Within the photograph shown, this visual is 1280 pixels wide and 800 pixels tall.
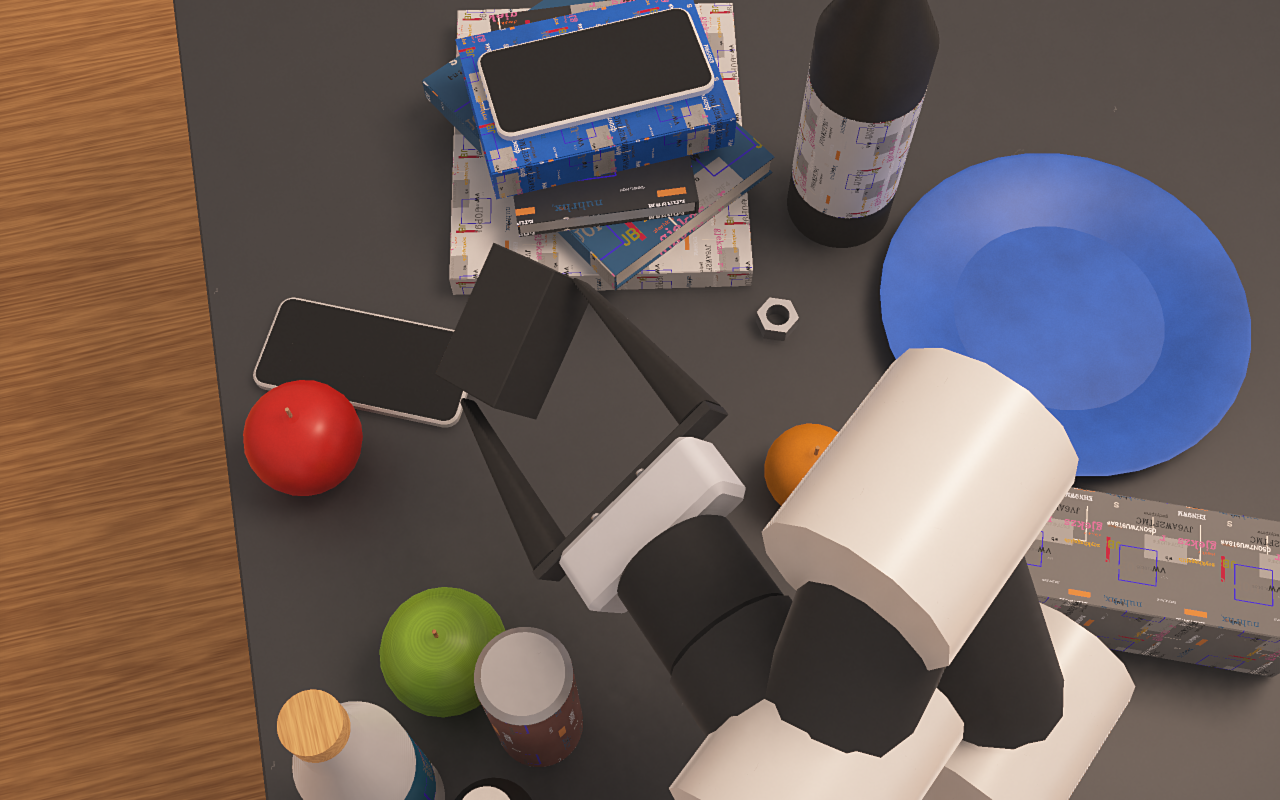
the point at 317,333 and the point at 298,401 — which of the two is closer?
the point at 298,401

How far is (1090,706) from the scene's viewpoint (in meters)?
0.687

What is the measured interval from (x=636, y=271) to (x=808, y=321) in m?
0.127

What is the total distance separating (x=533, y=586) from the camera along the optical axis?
880 millimetres

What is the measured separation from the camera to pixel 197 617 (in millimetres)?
1517

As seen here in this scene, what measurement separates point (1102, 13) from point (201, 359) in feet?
3.608

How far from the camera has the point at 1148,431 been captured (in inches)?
35.83

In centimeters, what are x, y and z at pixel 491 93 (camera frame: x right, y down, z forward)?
(-10.1, -20.9, 92.5)

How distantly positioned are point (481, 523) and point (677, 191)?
0.264 m

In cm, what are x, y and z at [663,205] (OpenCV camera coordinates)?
(1.6, -13.4, 93.3)

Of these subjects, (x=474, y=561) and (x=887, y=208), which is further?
(x=887, y=208)

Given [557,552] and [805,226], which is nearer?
[557,552]

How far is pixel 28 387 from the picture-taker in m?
1.638

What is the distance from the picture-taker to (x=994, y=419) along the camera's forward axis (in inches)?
21.77

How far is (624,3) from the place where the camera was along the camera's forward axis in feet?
3.175

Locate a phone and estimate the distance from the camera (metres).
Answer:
(362,360), 0.940 metres

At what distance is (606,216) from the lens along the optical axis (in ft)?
3.076

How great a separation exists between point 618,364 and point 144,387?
0.903 metres
